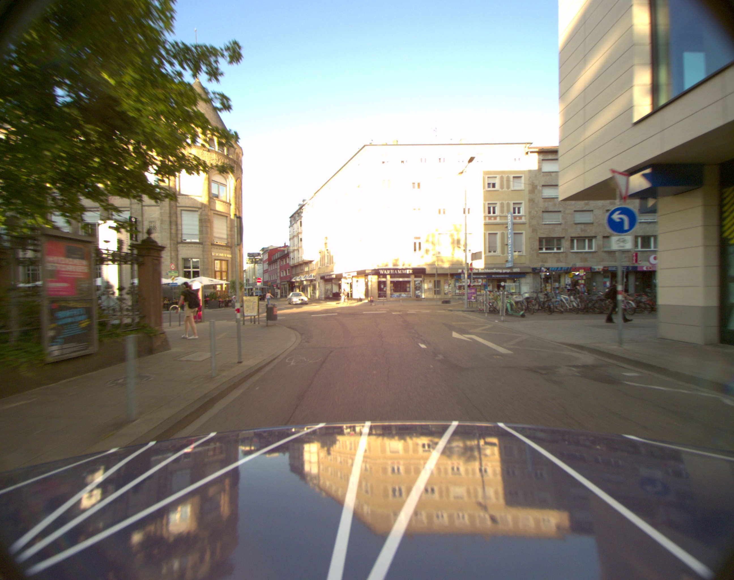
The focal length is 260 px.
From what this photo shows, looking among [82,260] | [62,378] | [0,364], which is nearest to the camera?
[0,364]

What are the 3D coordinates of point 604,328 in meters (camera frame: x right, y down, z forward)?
(8.02, 1.22, 8.76)

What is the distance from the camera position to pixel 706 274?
5368 millimetres

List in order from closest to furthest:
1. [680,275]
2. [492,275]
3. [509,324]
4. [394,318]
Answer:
[680,275] → [509,324] → [394,318] → [492,275]

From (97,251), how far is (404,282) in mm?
30993

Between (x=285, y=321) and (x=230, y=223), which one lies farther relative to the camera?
(x=285, y=321)

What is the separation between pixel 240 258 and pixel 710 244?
129ft

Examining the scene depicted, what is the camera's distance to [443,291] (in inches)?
1173

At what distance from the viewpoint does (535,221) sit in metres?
28.8

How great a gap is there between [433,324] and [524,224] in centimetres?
2465

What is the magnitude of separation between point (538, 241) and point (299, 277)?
37721 millimetres

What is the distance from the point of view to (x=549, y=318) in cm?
1242

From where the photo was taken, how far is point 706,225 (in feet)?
17.6

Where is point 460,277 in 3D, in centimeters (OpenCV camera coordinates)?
(1026, -168, 2865)

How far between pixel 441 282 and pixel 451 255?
3.28 meters

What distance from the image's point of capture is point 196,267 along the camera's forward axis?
30499 millimetres

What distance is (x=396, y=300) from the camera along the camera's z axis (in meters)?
28.9

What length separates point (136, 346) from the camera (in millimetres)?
5317

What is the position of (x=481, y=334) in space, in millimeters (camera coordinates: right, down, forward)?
(3817, 1384, 8686)

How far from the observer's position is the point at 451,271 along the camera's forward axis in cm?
2840

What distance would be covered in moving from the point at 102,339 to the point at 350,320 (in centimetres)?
930

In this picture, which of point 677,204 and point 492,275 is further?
point 492,275
